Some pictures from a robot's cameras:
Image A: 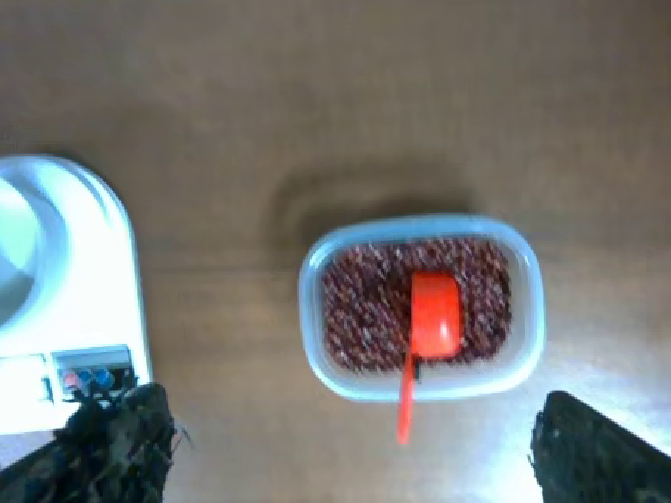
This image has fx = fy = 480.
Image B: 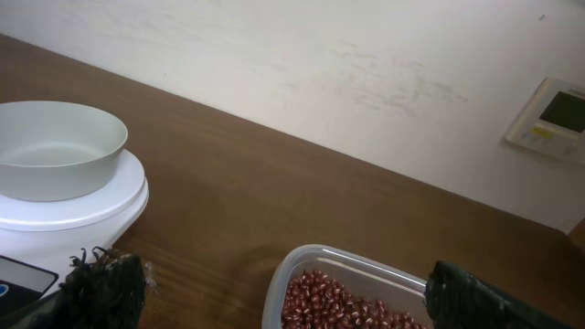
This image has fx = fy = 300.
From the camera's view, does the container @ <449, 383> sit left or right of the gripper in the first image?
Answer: Right
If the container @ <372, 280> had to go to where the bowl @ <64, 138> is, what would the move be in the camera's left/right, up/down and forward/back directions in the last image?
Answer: Left: 0.313 m; up: 0.128 m; forward: 0.057 m
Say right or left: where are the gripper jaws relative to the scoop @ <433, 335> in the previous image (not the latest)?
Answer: Left
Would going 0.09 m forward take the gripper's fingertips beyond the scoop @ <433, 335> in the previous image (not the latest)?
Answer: No
